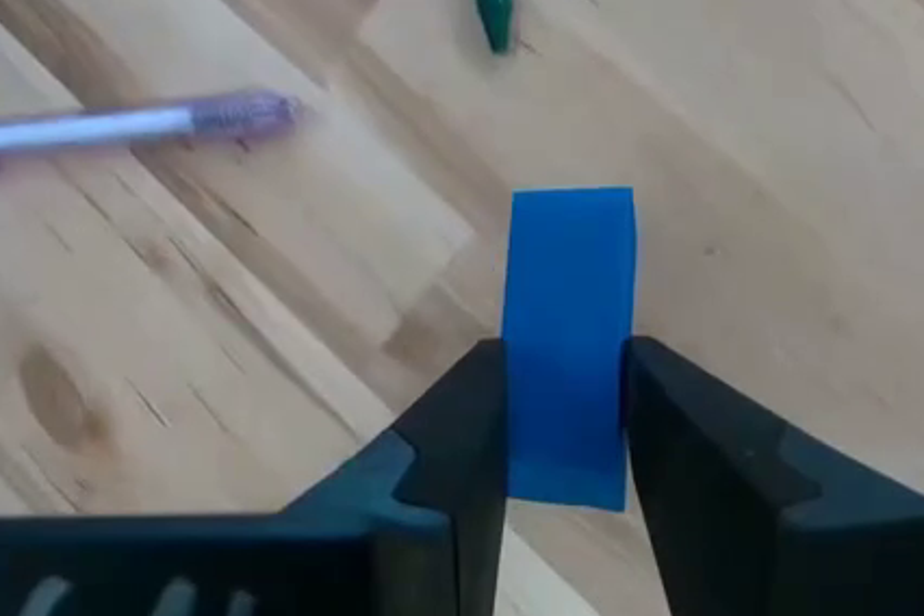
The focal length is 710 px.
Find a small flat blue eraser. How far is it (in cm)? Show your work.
Pixel: (573, 289)
Edge pixels: (560, 502), (573, 190)
Apparent size = sqrt((573 - 560)**2 + (502 - 190)**2) = 312 px
Physical size ~ 4.7 cm
Distance = focal length * physical size / apparent size = 710 * 4.7 / 312 = 10.7 cm
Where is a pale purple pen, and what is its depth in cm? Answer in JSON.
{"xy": [74, 131], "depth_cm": 17.3}
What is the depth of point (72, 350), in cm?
17.9
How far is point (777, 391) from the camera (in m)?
0.14
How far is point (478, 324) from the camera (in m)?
0.15
